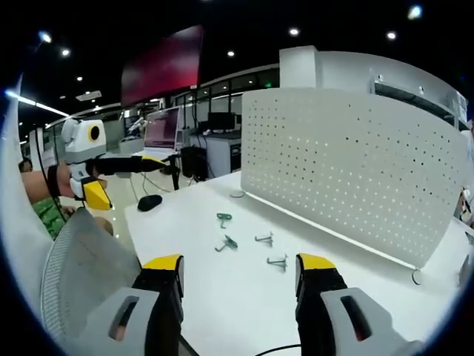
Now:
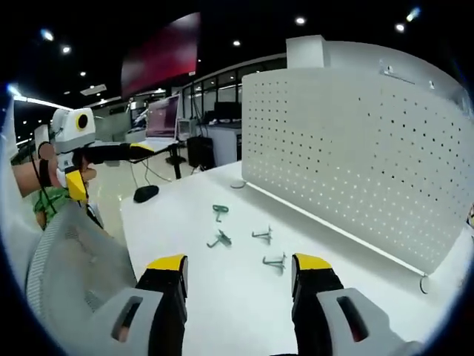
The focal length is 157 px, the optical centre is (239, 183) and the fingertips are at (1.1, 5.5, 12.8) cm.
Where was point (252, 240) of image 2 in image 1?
[255, 244]
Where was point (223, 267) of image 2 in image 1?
[231, 268]
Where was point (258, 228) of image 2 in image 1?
[260, 233]
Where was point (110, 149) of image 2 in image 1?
[121, 161]
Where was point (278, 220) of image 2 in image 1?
[277, 226]
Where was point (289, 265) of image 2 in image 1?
[292, 264]
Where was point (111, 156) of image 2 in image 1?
[122, 168]
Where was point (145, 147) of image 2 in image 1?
[156, 160]
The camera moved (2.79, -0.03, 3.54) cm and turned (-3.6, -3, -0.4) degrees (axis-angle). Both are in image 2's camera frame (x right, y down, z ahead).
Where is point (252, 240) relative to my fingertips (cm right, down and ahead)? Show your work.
Same point in image 1: (255, 244)
Lens distortion: small
Corrected for the turn = (255, 244) rotated by (3.6, 3, 0.4) degrees = (263, 233)
Shift in x = 263 − 252 = 11 px
Pixels from centre = 263 − 239 = 24 px
Depth = (focal length × move right − pixels from centre × move ahead) ÷ shift = (157 × 2.79 − 24 × 3.54) ÷ 11 = (438.03 − 84.96) ÷ 11 = 353.07 ÷ 11 = 32.1 cm
Right of the camera ≈ 2.8 cm
Down from the camera ≈ 12.4 cm
From the fingertips = (right, down, depth) − fingertips = (2.8, 12.4, 32.1) − (1.1, 5.5, 12.8) = (1.7, 6.9, 19.3) cm
Between the fingers? no
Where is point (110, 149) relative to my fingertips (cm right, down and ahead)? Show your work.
Same point in image 1: (121, 161)
Lens distortion: too large to triangulate
Depth by eye ≈ 19.8 cm
Right of the camera ≈ -22.1 cm
Down from the camera ≈ -5.8 cm
From the fingertips = (right, down, depth) − fingertips = (-22.1, -5.8, 19.8) − (1.1, 5.5, 12.8) = (-23.2, -11.3, 7.0) cm
Between the fingers? no
